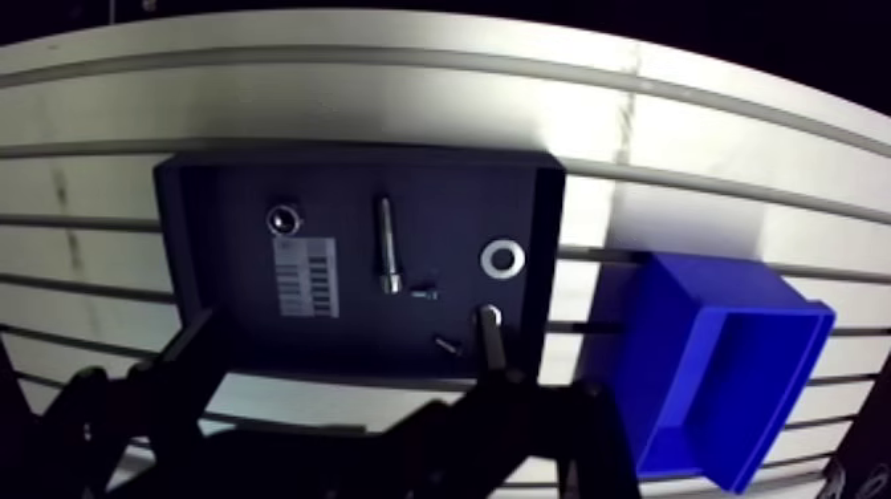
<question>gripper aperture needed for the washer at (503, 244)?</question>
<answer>2.4 cm.</answer>
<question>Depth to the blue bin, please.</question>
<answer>30.9 cm.</answer>
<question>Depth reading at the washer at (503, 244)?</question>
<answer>27.3 cm.</answer>
